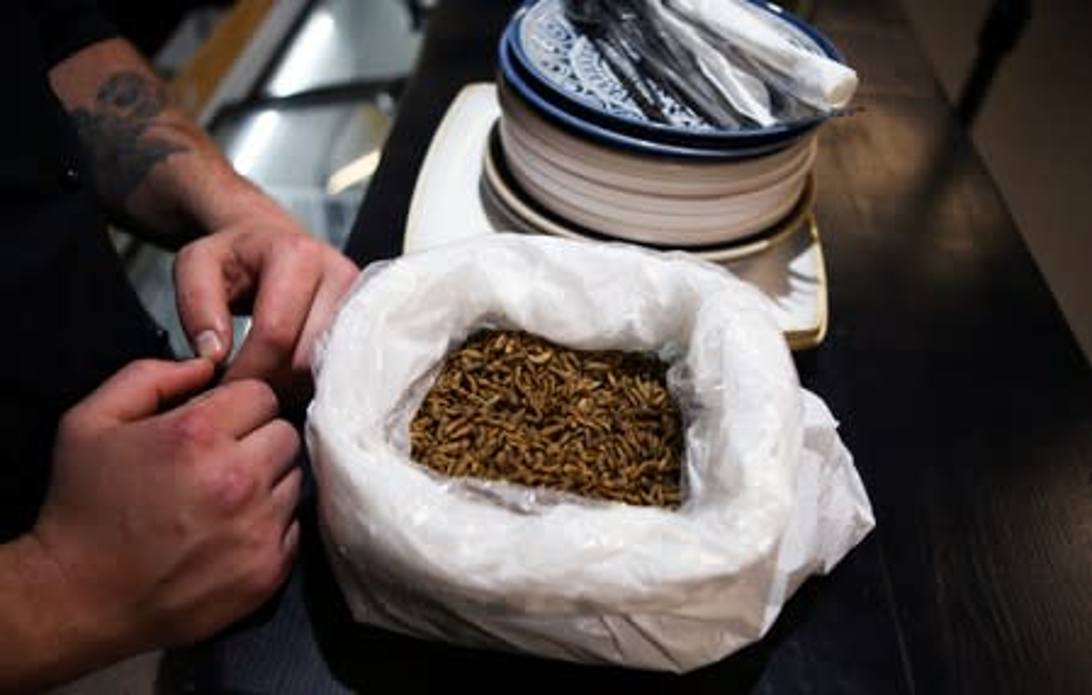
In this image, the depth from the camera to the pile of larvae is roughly 532 mm.
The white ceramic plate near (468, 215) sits 658 mm from the camera.
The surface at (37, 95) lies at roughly 563 mm from the camera.
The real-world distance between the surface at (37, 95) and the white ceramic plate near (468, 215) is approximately 262 mm.
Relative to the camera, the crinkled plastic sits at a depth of 424 mm.
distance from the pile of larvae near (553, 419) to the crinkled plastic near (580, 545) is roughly 118 mm
